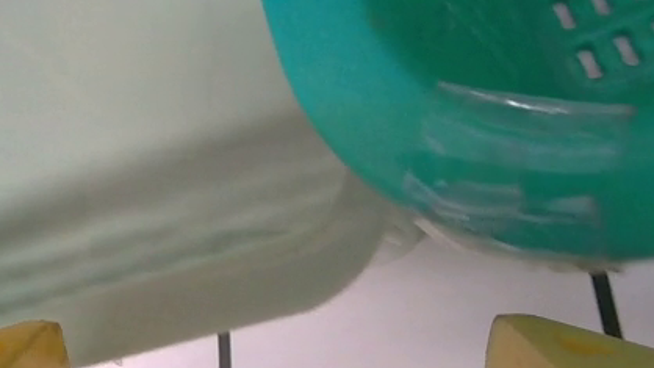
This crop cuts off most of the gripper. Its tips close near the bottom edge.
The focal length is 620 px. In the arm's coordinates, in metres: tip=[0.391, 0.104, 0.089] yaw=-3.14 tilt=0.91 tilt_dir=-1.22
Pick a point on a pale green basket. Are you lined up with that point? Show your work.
Pale green basket: pixel (44, 85)
Where the gripper would land if lowered vertically: (397, 355)
Error right in the picture ≈ -0.124 m
Error up in the picture ≈ 0.097 m
Picture right, in the arm's axes = (cos(yaw), sin(yaw)) = (cos(-3.14), sin(-3.14)) = (-1.000, -0.002)
Picture up, in the arm's axes = (-sin(yaw), cos(yaw)) = (0.002, -1.000)
Move = error right × picture right + error up × picture up = -0.124 × (-1.000, -0.002) + 0.097 × (0.002, -1.000) = (0.124, -0.097) m
New position = tip + move = (0.391, 0.104) + (0.124, -0.097) = (0.515, 0.007) m
Distance to move = √(0.124² + (-0.097)²) = 0.157 m
Lined up (within 0.02 m)? 0.157 ≥ 0.02, so no
